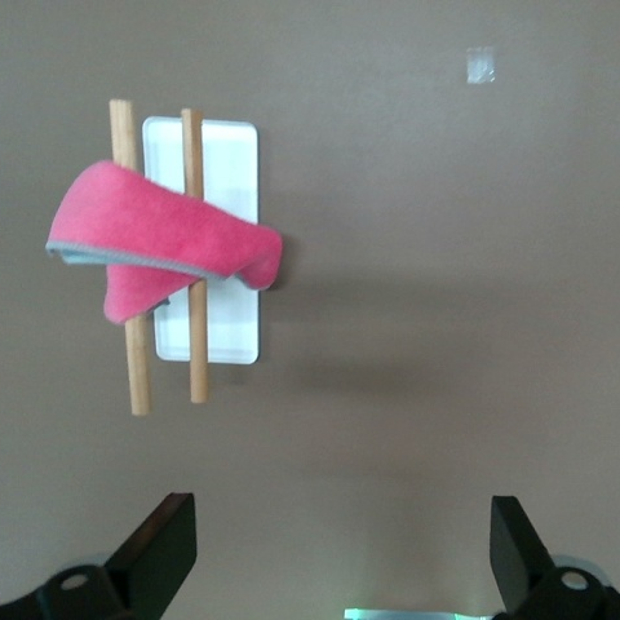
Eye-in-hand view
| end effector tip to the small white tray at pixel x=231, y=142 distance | 16.0 in |
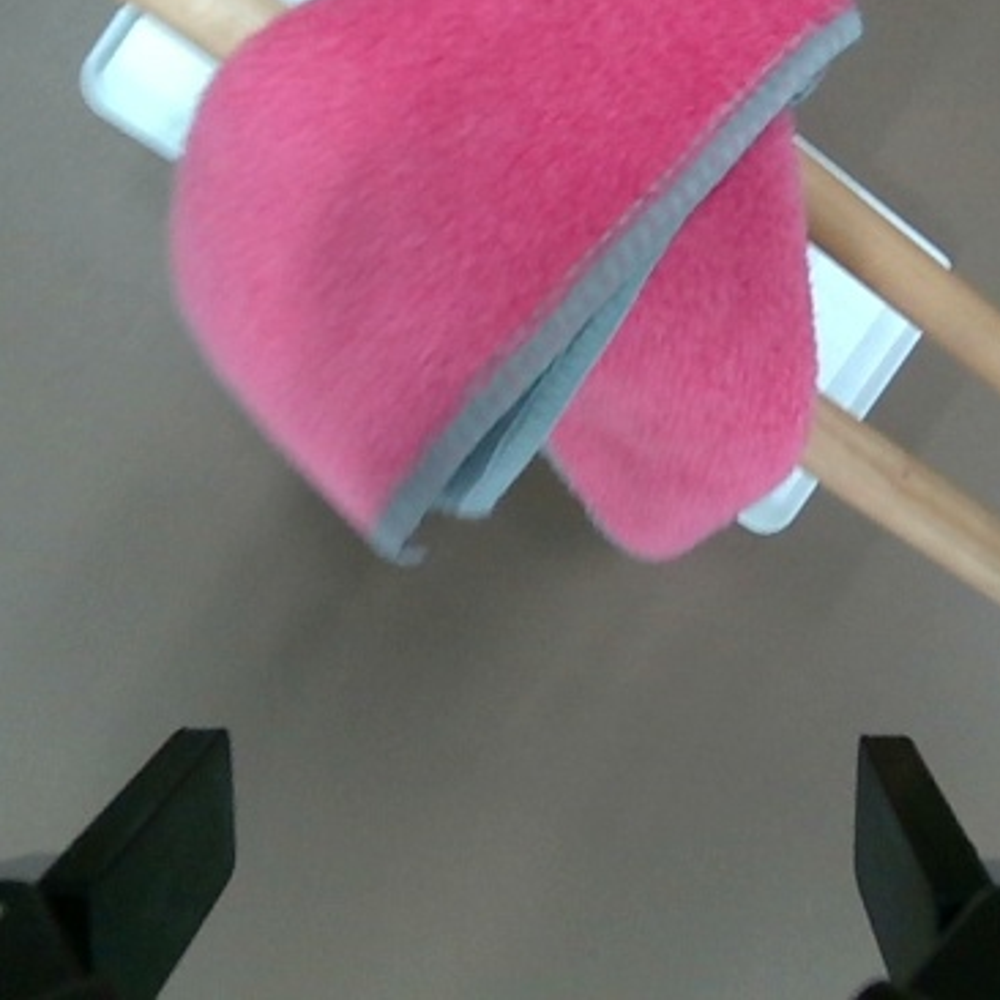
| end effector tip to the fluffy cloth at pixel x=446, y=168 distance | 3.6 in |
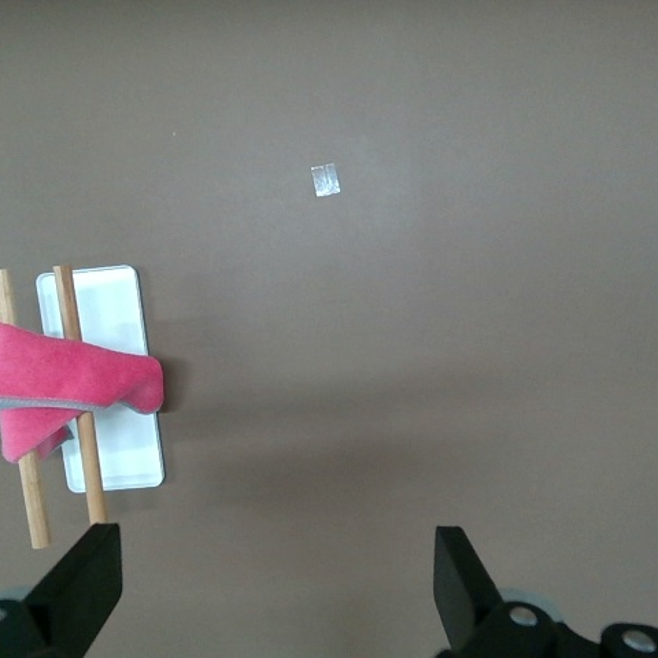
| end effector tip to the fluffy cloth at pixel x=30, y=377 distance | 13.7 in |
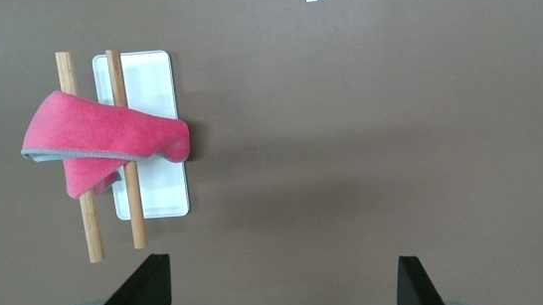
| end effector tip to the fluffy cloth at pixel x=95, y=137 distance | 13.3 in |
